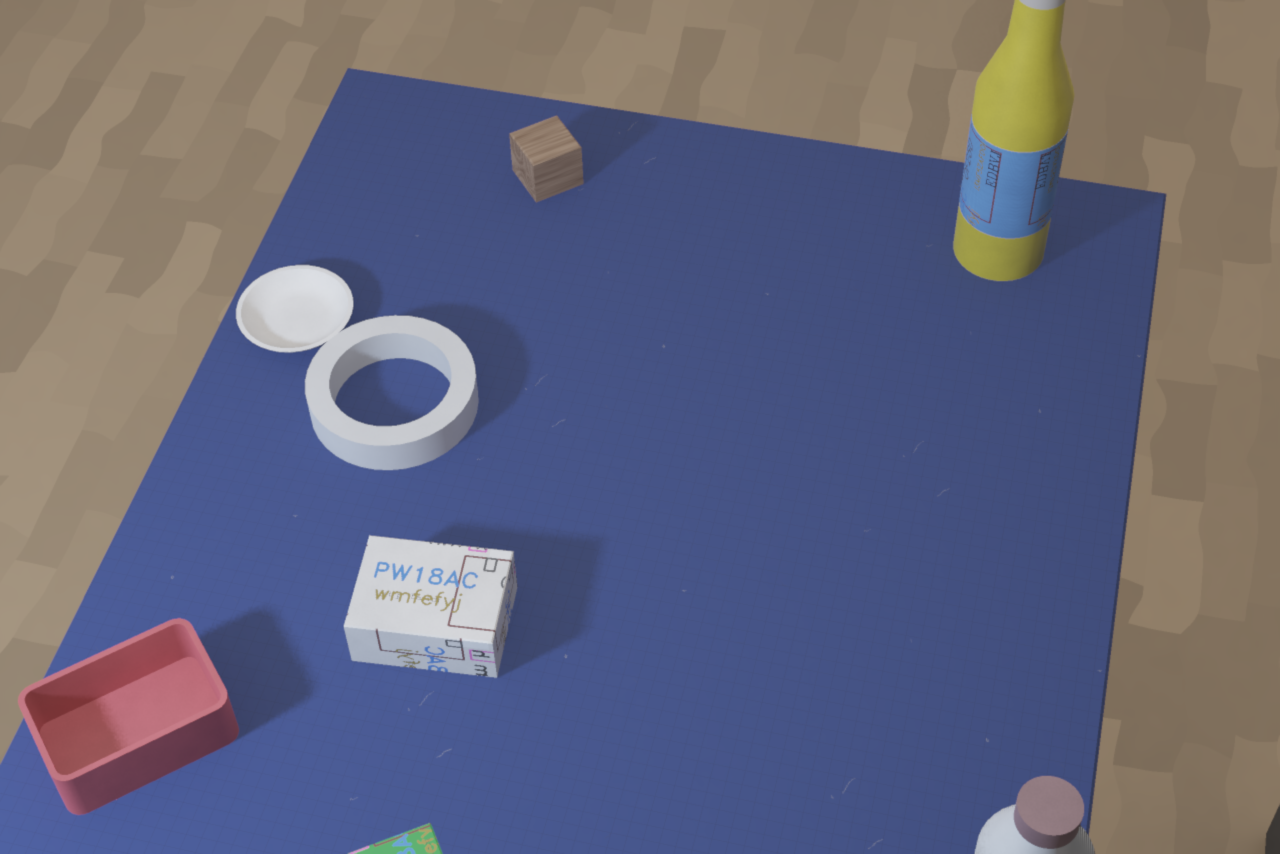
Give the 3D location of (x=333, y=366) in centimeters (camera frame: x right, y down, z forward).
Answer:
(-19.1, -3.8, 127.8)

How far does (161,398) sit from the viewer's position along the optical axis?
2.38 metres

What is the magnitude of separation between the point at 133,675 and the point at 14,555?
1.16 metres

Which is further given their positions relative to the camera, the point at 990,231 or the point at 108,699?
the point at 990,231

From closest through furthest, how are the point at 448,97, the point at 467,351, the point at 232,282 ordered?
the point at 467,351 < the point at 448,97 < the point at 232,282

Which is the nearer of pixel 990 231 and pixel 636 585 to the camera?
pixel 636 585

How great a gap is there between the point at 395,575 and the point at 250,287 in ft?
0.89

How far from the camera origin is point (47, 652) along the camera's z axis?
2168mm

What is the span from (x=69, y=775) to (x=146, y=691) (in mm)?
83

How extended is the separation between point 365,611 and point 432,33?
1759 mm

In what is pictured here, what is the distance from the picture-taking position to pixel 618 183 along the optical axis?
140.9cm

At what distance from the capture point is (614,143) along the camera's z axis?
56.47 inches

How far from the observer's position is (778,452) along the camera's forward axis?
1259mm

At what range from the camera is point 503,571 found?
45.77 inches

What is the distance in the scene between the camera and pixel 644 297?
4.403ft

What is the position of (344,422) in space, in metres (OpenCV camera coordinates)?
(-0.180, -0.003, 1.250)

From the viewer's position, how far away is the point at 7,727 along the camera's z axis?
6.926ft

